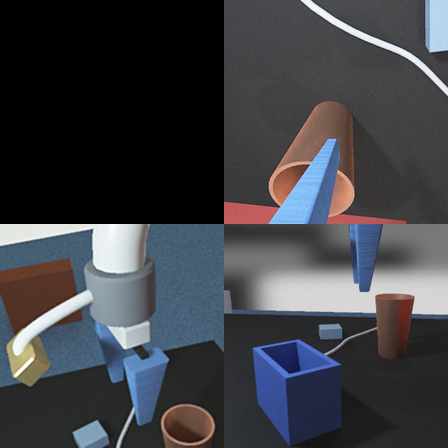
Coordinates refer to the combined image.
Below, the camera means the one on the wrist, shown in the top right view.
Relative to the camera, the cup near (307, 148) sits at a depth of 195mm.
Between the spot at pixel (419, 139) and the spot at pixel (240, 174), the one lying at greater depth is the spot at pixel (240, 174).
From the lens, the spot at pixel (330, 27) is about 233mm away.
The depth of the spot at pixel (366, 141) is 298mm.
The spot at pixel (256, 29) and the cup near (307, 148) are 128mm apart.
